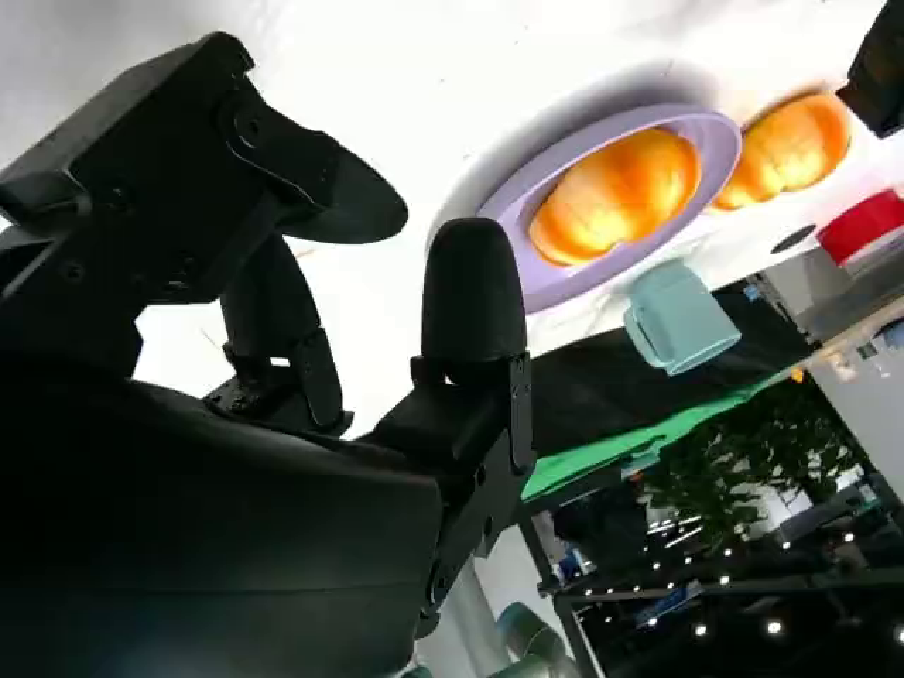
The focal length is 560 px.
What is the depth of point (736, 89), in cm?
31.5
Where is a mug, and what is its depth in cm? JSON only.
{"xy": [682, 318], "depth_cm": 52.7}
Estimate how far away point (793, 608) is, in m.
4.333
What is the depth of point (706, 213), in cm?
47.8
